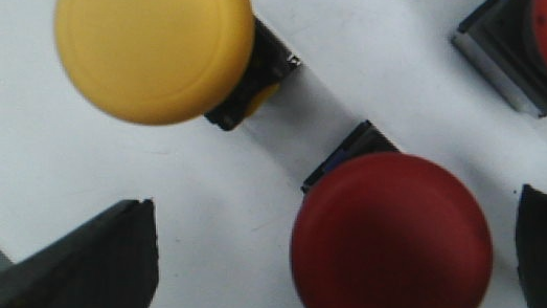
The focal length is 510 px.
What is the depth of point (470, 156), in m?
0.170
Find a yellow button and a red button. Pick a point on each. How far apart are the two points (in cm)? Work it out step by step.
Yellow button: at (154, 16), depth: about 9.6 cm
Red button: at (391, 251), depth: about 9.7 cm
Offset in the image plane: about 6.3 cm
Depth offset = 9.7 - 9.6 = 0.1 cm
Straight-line distance = sqrt(offset in the image plane^2 + depth offset^2) = sqrt(6.3^2 + 0.1^2) = 6.3 cm
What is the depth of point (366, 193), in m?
0.098
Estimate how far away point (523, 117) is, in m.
0.169
